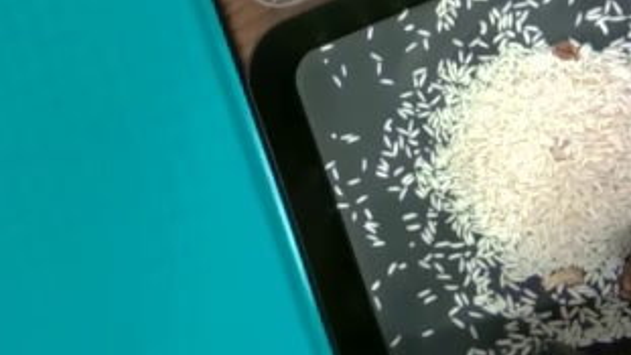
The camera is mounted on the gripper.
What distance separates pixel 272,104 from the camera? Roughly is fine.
The camera is separated from pixel 272,104 by 33 centimetres.
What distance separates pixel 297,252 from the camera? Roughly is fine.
The camera is separated from pixel 297,252 by 33 centimetres.
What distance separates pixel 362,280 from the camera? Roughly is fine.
The camera is separated from pixel 362,280 by 34 centimetres.
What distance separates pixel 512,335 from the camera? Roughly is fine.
The camera is separated from pixel 512,335 by 32 centimetres.
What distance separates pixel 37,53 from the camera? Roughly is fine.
The camera is separated from pixel 37,53 by 38 centimetres.
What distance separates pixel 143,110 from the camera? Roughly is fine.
The camera is separated from pixel 143,110 by 36 centimetres.
